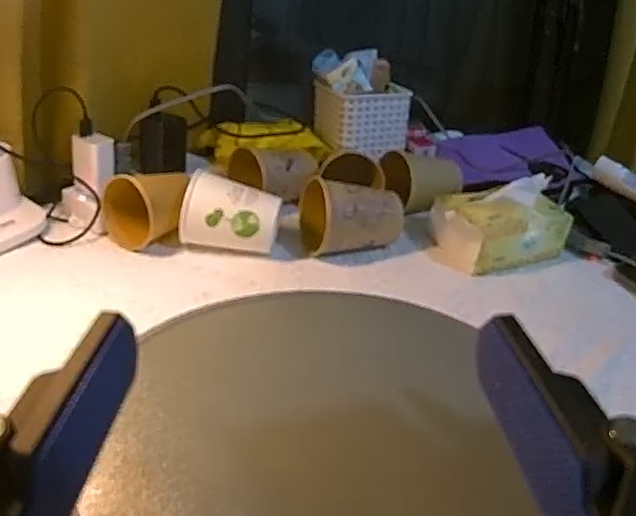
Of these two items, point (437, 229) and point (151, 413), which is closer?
point (151, 413)

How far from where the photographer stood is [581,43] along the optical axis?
1083 millimetres

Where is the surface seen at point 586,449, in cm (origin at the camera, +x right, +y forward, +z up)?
(4.3, 7.5, -3.2)

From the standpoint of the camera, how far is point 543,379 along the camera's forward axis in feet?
0.305

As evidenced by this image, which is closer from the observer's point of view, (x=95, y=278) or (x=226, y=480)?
(x=226, y=480)

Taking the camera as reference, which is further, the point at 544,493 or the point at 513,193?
the point at 513,193

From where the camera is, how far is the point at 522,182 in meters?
0.509

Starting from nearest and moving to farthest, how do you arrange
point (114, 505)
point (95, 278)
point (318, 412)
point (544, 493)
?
point (544, 493), point (114, 505), point (318, 412), point (95, 278)

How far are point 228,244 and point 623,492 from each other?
438mm

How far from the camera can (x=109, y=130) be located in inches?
20.98

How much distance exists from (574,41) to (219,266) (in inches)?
41.91

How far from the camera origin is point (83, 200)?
0.500 metres

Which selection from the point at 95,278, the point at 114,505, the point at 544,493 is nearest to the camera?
the point at 544,493

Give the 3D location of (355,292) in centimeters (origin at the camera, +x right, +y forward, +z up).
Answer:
(3.2, 45.1, -3.0)

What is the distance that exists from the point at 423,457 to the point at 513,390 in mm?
226

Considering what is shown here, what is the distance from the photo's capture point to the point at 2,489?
6.8 centimetres

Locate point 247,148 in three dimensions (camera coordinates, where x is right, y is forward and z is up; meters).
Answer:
(-0.076, 0.563, 0.118)

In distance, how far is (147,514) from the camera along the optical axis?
0.255 metres

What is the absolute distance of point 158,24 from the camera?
0.528 metres

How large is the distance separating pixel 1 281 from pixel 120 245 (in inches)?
4.82

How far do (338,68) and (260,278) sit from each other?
313 millimetres

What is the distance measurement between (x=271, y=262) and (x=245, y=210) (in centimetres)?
5.5

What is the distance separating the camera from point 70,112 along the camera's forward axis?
1.647 feet
